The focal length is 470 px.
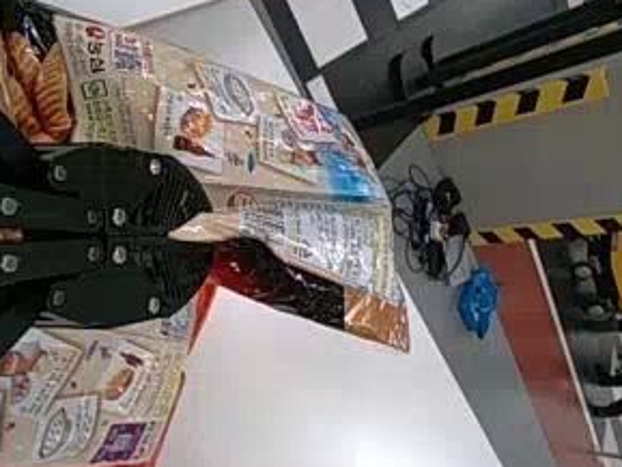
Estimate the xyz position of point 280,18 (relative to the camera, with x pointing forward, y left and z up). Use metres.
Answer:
(1.570, 0.097, 0.718)

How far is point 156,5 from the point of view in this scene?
1.154ft

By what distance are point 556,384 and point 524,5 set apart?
3132mm

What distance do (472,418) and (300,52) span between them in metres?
1.319

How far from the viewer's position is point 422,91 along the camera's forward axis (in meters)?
2.167

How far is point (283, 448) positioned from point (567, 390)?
384.0cm

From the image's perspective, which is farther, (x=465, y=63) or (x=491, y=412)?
(x=491, y=412)

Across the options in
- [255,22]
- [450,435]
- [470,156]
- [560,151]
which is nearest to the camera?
[255,22]

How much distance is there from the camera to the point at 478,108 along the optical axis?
202.3 centimetres

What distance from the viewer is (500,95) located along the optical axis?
2.151 metres

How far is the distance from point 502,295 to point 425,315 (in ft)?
3.092

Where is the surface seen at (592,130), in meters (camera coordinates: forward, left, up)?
(1.798, -1.152, 0.424)

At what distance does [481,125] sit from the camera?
6.701ft

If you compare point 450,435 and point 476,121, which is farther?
point 476,121

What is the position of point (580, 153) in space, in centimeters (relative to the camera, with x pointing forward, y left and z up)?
(186.9, -113.8, 33.8)

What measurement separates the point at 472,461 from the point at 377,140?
140.2cm

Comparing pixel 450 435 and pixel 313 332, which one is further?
pixel 450 435

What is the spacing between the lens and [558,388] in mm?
3370

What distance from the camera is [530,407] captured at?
9.451 ft

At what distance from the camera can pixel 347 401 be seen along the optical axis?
52.6cm

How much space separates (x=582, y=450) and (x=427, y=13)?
360.5 cm

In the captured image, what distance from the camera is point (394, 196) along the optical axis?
194.6cm

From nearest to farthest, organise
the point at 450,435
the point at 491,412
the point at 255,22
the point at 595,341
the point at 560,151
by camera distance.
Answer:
the point at 255,22 < the point at 450,435 < the point at 560,151 < the point at 491,412 < the point at 595,341
